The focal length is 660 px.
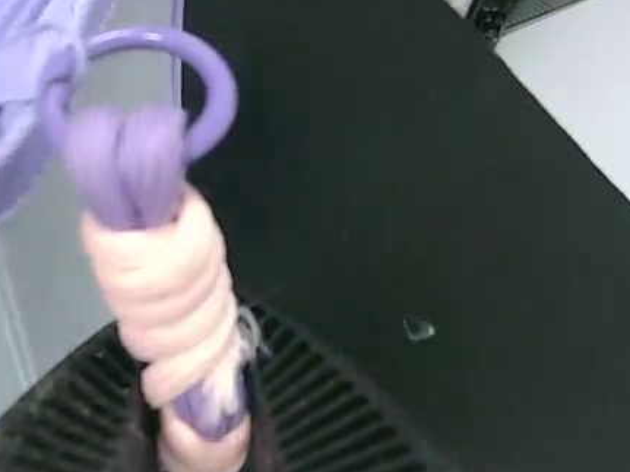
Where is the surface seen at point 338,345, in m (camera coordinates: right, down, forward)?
(0.012, 0.057, 0.351)

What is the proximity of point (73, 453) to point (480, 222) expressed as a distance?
0.341m

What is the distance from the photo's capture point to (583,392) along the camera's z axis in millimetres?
438

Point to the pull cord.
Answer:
(162,273)

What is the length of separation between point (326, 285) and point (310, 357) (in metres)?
0.235

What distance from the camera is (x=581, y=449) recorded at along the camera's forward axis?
0.432 m

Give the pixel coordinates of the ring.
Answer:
[211, 84]

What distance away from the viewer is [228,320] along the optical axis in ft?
0.366

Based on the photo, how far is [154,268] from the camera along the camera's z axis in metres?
0.101

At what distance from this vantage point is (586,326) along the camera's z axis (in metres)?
0.443

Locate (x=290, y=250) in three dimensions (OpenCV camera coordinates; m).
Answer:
(-0.013, 0.008, 0.340)

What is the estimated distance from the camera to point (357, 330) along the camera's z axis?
0.357 meters

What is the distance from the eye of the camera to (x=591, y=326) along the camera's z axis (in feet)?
1.460

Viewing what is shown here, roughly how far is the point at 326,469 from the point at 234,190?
0.244 meters

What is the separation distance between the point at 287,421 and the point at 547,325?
35.8 cm

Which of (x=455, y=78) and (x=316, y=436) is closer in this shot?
(x=316, y=436)

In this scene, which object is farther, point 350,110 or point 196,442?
point 350,110

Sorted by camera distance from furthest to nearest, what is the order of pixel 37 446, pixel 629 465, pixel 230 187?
pixel 629 465
pixel 230 187
pixel 37 446

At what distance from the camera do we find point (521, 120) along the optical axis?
0.424m
